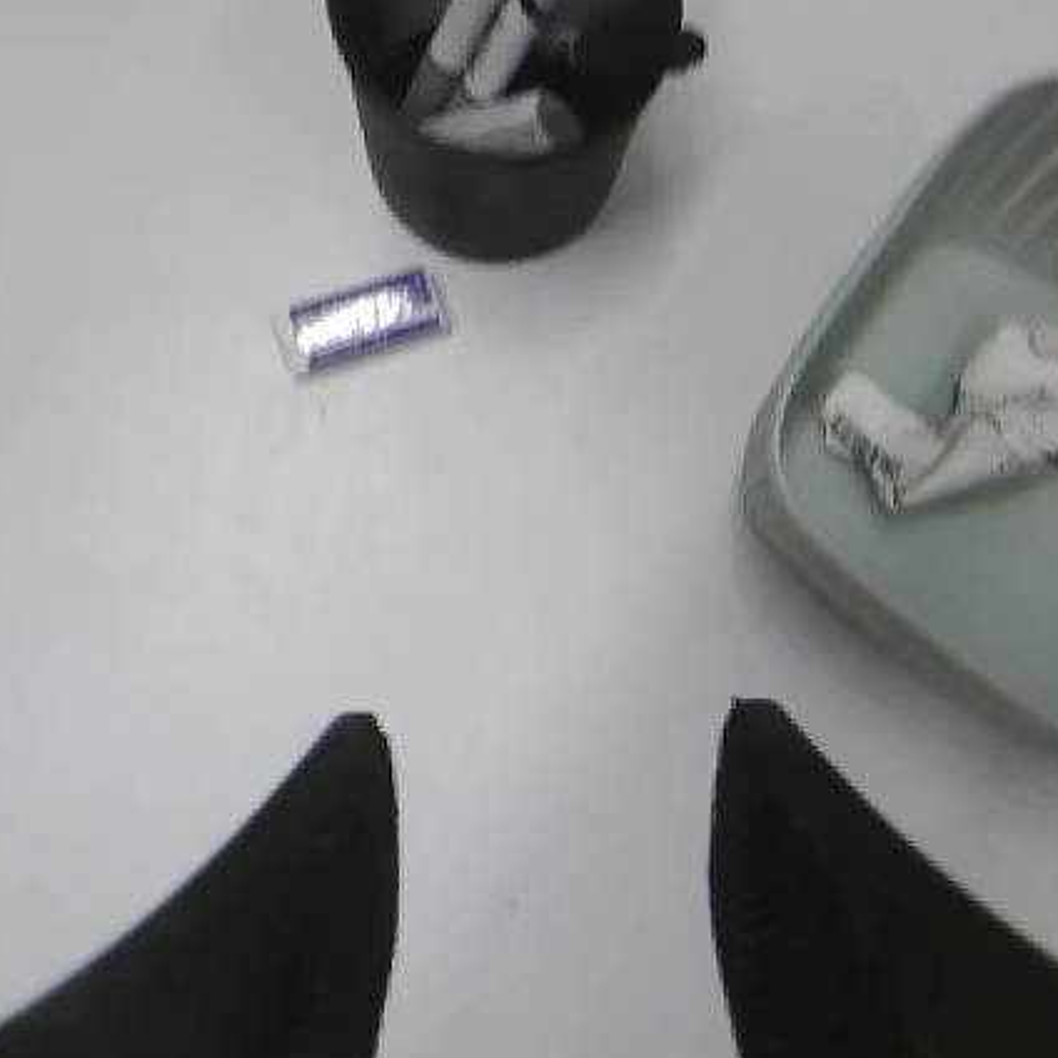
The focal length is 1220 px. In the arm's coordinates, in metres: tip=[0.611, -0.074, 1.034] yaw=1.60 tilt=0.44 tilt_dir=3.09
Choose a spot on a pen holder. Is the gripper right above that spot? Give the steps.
Pen holder: at (500, 205)
Spot straight below the gripper: (517, 642)
Offset right in the picture ≈ -0.004 m
Offset up in the picture ≈ 0.120 m
Picture right, in the arm's axes = (cos(yaw), sin(yaw)) = (cos(1.60), sin(1.60)) = (-0.029, 1.000)
Picture up, in the arm's axes = (-sin(yaw), cos(yaw)) = (-1.000, -0.029)
Move = offset right · picture right + offset up · picture up = -0.004 · (-0.029, 1.000) + 0.120 · (-1.000, -0.029) = (-0.120, -0.007) m
New position = tip + move = (0.611, -0.074) + (-0.120, -0.007) = (0.491, -0.081) m
Distance to move = √((-0.120)² + (-0.007)²) = 0.120 m
Lined up (within 0.02 m)? 0.120 ≥ 0.02, so no
